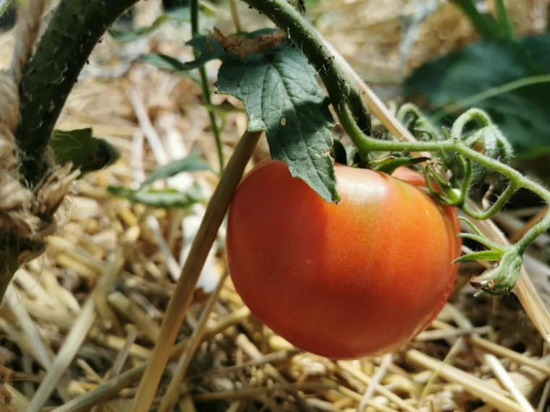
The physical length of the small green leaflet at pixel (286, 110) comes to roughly 0.052 m.
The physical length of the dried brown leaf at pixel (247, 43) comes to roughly 0.023 m.
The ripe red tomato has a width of 0.073 m.
